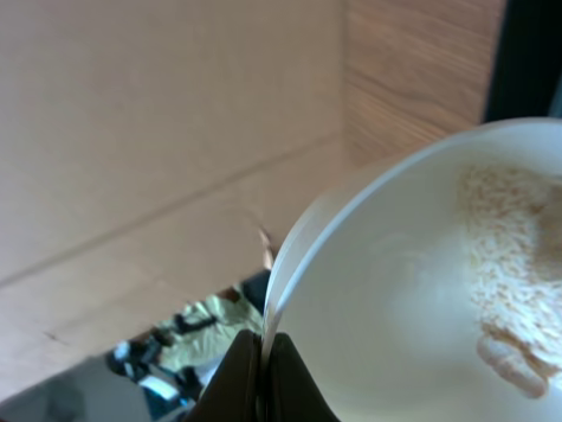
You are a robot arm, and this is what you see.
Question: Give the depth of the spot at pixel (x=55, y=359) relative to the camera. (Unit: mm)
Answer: about 376 mm

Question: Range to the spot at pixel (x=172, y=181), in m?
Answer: about 0.329 m

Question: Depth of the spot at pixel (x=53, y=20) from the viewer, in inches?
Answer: about 8.7 in

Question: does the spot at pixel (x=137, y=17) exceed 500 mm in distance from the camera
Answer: no

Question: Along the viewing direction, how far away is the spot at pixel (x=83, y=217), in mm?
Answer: about 303 mm

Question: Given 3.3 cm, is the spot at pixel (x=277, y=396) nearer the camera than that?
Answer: no

